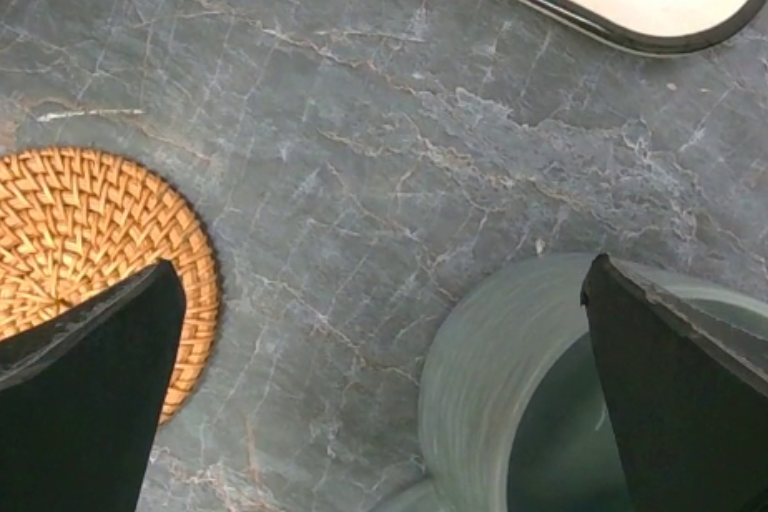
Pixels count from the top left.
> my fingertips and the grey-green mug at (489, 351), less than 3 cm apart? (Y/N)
N
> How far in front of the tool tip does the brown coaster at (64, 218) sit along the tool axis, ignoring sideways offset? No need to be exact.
About 2 in.
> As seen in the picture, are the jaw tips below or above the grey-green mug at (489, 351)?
Above.
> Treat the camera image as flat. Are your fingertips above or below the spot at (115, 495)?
Above.
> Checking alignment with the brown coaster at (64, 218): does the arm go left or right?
left
